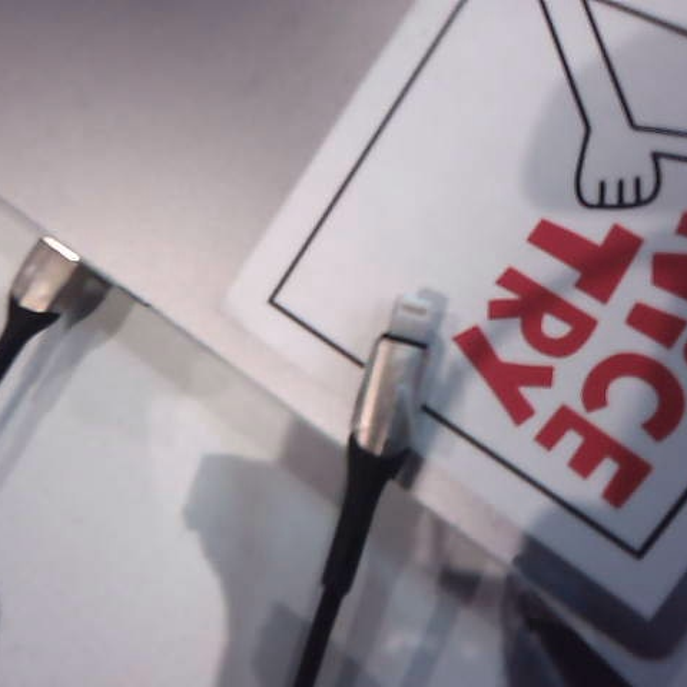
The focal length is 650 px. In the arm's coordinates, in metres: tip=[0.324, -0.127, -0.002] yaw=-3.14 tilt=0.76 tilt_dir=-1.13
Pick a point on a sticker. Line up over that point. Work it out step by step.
Sticker: pixel (574, 315)
Spot straight below the gripper: (334, 562)
Offset right in the image ≈ 0.048 m
Offset up in the image ≈ 0.046 m
Image right, in the arm's axes = (cos(yaw), sin(yaw)) = (cos(-3.14), sin(-3.14)) = (-1.000, -0.002)
Image up, in the arm's axes = (-sin(yaw), cos(yaw)) = (0.002, -1.000)
Move = offset right * image right + offset up * image up = 0.048 * (-1.000, -0.002) + 0.046 * (0.002, -1.000) = (-0.048, -0.046) m
Target = tip + move = (0.324, -0.127) + (-0.048, -0.046) = (0.276, -0.173) m
Length of the move = sqrt((-0.048)^2 + (-0.046)^2) = 0.066 m
Lined up already (within 0.02 m)? 0.066 >= 0.02, so no
